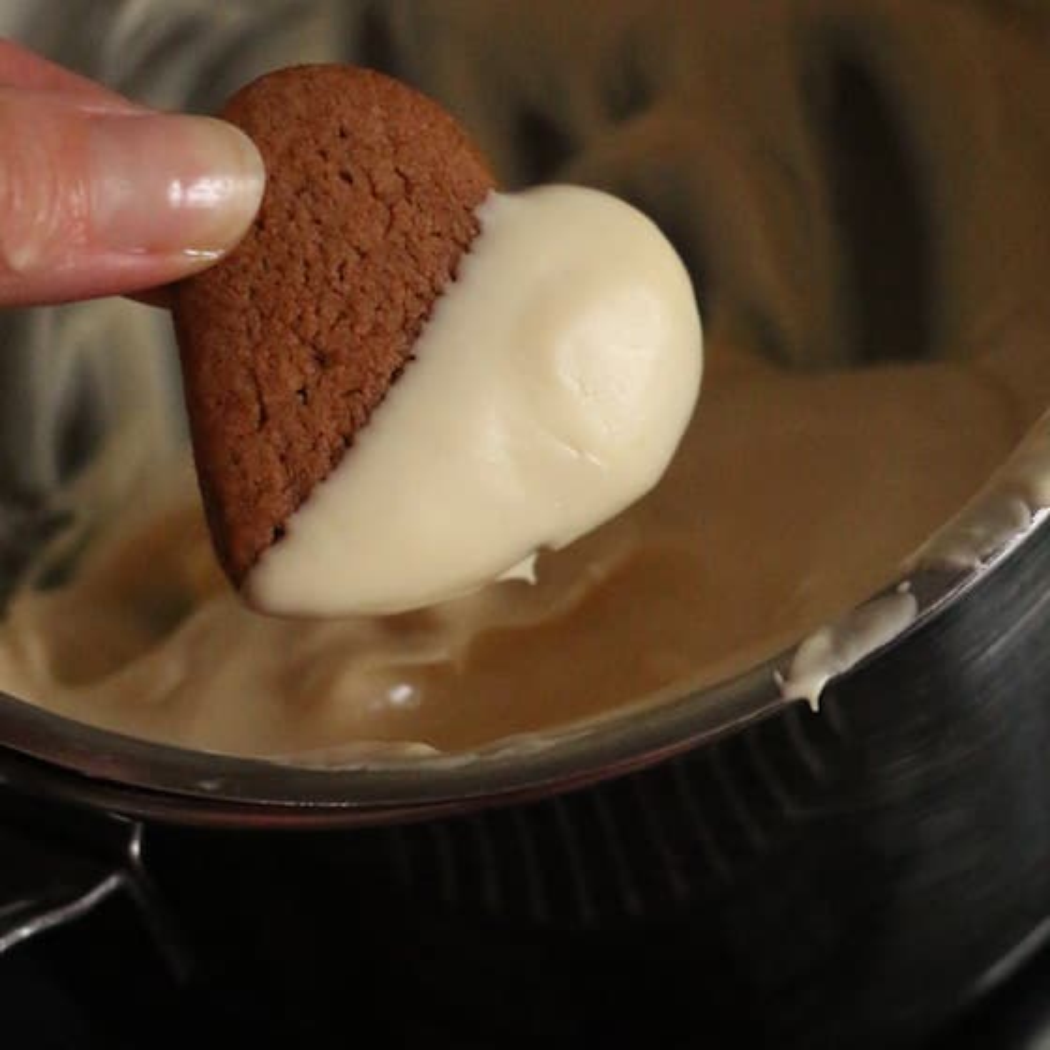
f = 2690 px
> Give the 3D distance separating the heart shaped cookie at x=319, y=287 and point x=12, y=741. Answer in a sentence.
Going straight from the heart shaped cookie at x=319, y=287 to point x=12, y=741 covers 5.4 cm.
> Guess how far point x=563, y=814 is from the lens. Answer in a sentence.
In camera coordinates, point x=563, y=814 has a depth of 25.2 cm.
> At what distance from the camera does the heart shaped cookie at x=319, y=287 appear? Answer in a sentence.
In this image, the depth of the heart shaped cookie at x=319, y=287 is roughly 26.3 cm.
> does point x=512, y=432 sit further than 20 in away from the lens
no
